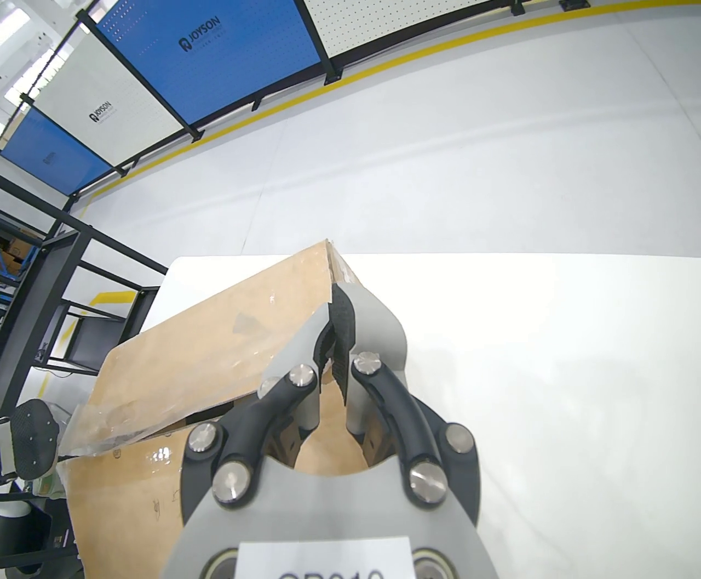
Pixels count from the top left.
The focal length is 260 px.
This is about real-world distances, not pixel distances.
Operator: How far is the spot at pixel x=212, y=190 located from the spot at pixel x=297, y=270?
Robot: The spot at pixel x=212, y=190 and the spot at pixel x=297, y=270 sit about 202.8 cm from each other.
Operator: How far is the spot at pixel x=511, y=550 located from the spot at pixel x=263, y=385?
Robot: The spot at pixel x=511, y=550 and the spot at pixel x=263, y=385 sit about 30.7 cm from each other.
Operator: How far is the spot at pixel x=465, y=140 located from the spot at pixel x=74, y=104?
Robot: The spot at pixel x=465, y=140 and the spot at pixel x=74, y=104 sit about 321.6 cm from each other.
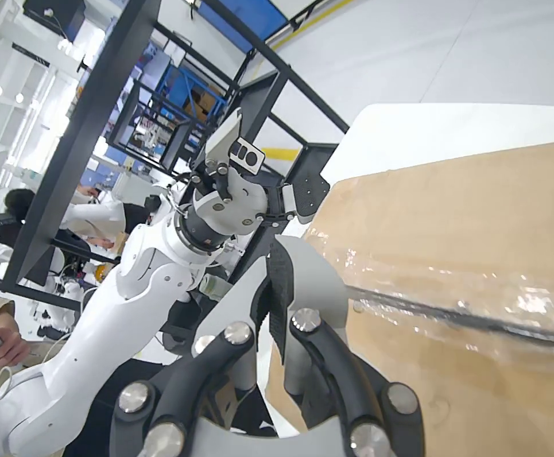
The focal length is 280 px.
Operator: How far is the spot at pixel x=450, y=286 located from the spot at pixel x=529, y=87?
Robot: The spot at pixel x=450, y=286 and the spot at pixel x=529, y=87 sit about 123.7 cm from each other.
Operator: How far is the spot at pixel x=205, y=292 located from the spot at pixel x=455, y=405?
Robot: The spot at pixel x=205, y=292 and the spot at pixel x=455, y=405 sit about 95.6 cm from each other.
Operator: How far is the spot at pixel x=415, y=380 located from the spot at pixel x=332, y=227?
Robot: The spot at pixel x=415, y=380 and the spot at pixel x=332, y=227 sit about 14.3 cm from each other.
